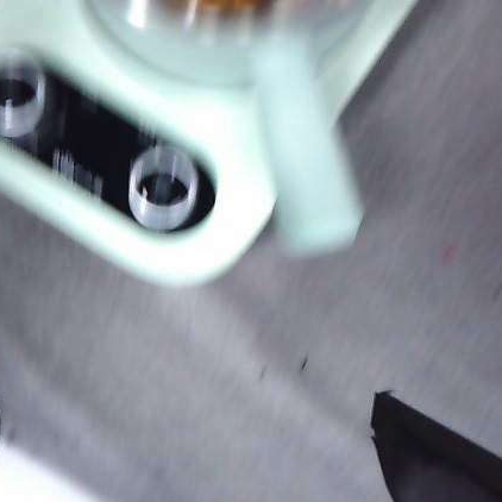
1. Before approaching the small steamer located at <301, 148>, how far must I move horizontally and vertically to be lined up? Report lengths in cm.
To face the small steamer located at <301, 148> head-on, the hand should translate 4.4 cm right and 4.6 cm up.
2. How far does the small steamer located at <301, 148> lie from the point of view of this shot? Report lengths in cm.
The distance between the camera and the small steamer located at <301, 148> comes out to 20.8 cm.
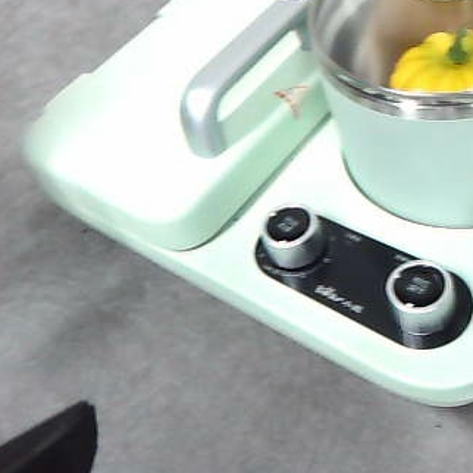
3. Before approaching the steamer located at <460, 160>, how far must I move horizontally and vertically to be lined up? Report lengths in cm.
To face the steamer located at <460, 160> head-on, the hand should translate 6.5 cm right and 0.1 cm up.
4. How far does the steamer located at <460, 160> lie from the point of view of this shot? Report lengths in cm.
The distance between the camera and the steamer located at <460, 160> comes out to 32.5 cm.
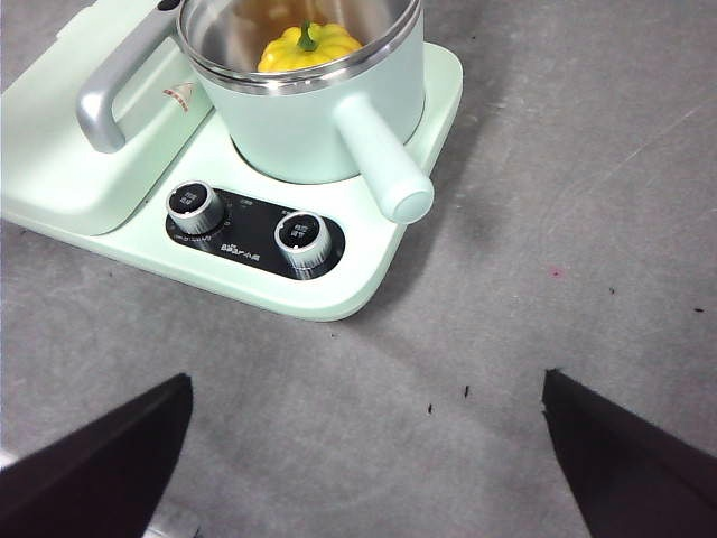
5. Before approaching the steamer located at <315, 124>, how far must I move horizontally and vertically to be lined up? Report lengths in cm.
To face the steamer located at <315, 124> head-on, the hand should translate 3.3 cm left and 4.1 cm up.
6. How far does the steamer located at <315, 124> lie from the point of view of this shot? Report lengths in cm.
The distance between the camera and the steamer located at <315, 124> comes out to 31.1 cm.
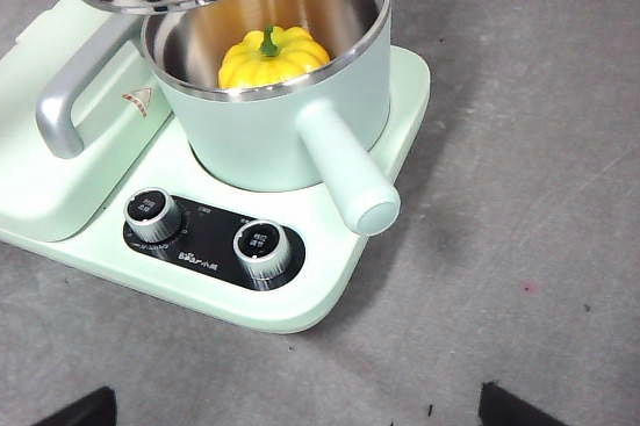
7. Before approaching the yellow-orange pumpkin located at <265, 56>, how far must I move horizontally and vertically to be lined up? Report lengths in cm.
To face the yellow-orange pumpkin located at <265, 56> head-on, the hand should translate 2.2 cm left and 8.3 cm up.
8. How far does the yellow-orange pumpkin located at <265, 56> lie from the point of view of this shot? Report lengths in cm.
The distance between the camera and the yellow-orange pumpkin located at <265, 56> comes out to 36.2 cm.
